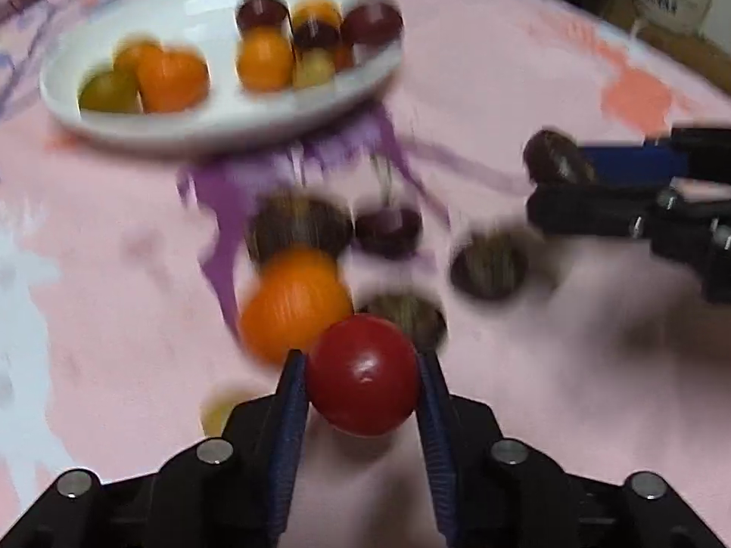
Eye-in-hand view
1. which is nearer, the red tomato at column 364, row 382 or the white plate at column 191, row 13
The red tomato.
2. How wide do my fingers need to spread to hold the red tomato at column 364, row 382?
2.9 centimeters.
